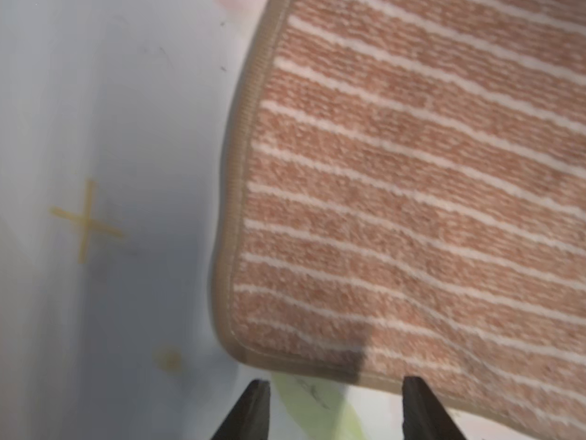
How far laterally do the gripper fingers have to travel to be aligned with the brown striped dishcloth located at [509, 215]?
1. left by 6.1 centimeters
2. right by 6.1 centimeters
2

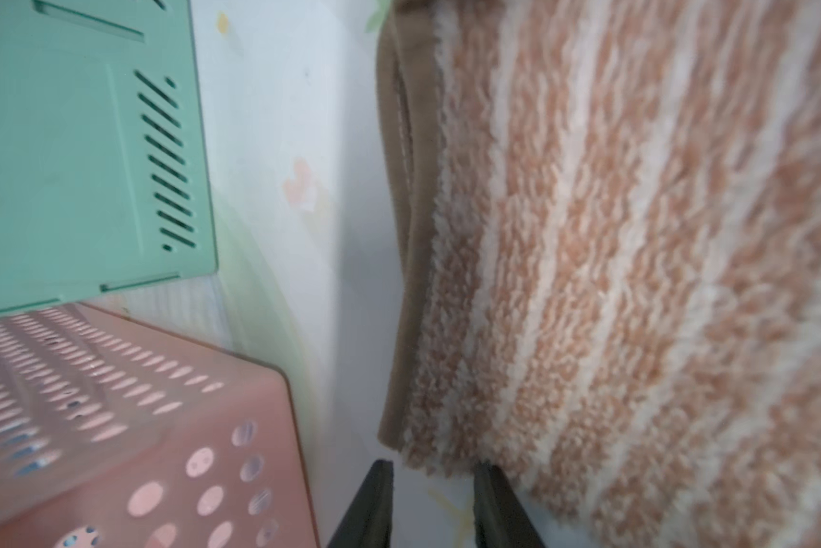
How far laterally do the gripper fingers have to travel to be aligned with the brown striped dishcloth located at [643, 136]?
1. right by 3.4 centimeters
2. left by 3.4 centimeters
1

